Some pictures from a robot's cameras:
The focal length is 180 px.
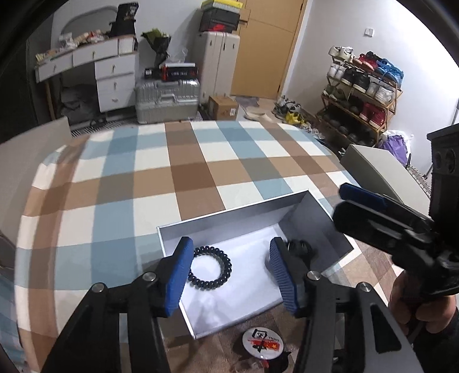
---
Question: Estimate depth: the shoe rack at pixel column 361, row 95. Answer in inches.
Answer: Roughly 42.3 inches.

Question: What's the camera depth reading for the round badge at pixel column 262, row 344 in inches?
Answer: It's 4.7 inches away.

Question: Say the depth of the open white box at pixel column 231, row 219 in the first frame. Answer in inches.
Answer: Close to 7.4 inches.

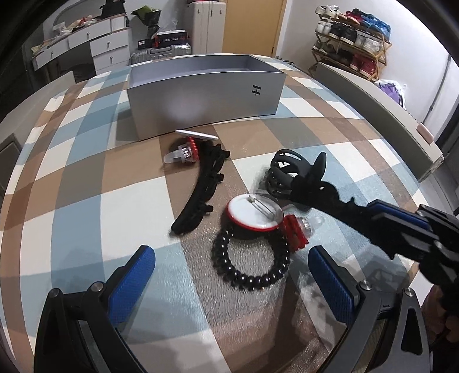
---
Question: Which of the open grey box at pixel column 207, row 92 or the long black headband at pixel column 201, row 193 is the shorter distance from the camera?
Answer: the long black headband

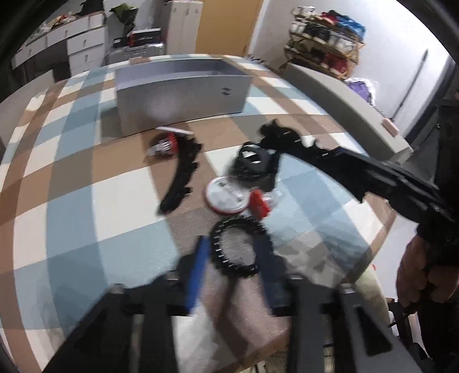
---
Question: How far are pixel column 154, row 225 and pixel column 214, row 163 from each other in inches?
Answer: The distance is about 3.6 inches.

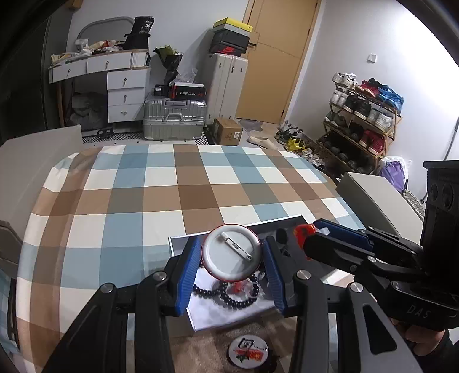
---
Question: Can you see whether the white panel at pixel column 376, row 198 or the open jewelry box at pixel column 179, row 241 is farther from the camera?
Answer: The more distant is the white panel.

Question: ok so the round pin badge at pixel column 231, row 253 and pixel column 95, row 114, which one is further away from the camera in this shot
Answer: Pixel column 95, row 114 is the farther one.

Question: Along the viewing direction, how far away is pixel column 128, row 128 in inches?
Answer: 55.1 inches, roughly.

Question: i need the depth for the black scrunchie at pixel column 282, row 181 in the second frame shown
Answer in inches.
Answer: Roughly 5.1 inches from the viewpoint.

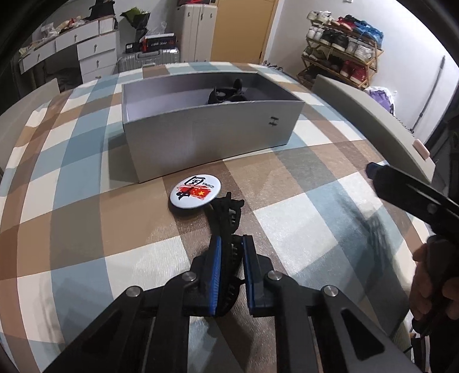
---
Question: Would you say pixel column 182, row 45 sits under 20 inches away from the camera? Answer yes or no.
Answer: no

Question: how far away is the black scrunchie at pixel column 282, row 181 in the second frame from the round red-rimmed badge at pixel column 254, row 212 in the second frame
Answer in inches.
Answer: Just about 1.2 inches.

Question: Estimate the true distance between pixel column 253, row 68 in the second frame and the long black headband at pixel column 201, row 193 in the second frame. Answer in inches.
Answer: ~8.6 inches

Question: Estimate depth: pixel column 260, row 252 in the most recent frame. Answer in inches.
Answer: It's about 5.2 inches away.

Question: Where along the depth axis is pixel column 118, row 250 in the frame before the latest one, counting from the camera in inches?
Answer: The depth is 8.0 inches.

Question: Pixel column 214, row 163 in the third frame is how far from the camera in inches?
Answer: Close to 7.6 inches.

